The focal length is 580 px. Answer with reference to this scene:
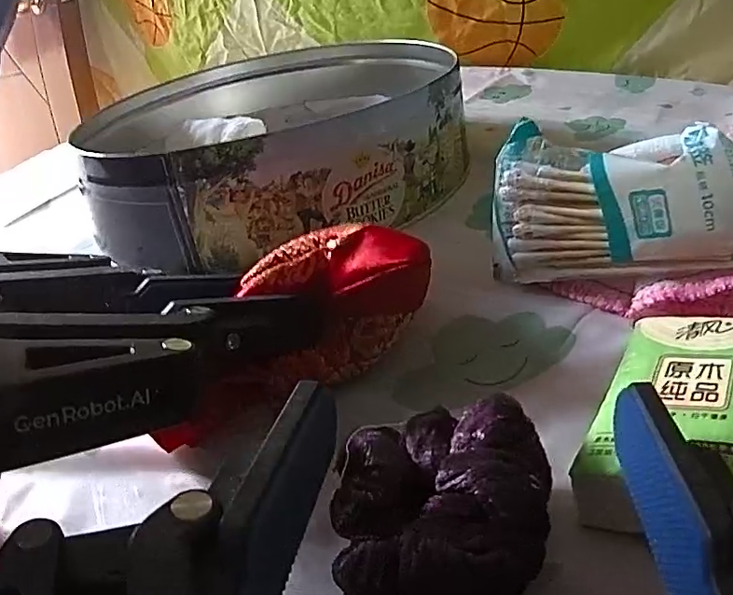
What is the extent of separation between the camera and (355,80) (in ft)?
1.516

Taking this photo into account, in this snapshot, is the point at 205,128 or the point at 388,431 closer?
the point at 388,431

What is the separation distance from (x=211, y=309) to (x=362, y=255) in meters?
0.051

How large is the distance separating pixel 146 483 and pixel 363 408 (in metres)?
0.078

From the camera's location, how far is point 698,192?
0.166m

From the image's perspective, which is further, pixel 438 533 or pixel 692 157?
pixel 692 157

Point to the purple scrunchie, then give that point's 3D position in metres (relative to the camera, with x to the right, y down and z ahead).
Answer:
(448, 507), at (0.016, 0.045, 0.115)

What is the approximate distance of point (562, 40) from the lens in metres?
0.503

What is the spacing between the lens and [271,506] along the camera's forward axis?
0.087 m

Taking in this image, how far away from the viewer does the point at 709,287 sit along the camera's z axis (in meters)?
0.176

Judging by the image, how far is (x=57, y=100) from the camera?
0.905 meters

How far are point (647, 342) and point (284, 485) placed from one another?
112mm

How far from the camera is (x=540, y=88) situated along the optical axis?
0.502m

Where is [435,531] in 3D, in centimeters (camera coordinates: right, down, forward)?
(1.3, 4.9, 11.2)

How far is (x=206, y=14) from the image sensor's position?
0.709 metres

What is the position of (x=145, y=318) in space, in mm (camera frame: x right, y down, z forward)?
(-60, 6, 147)

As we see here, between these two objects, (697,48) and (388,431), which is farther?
(697,48)

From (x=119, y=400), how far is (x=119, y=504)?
0.073 metres
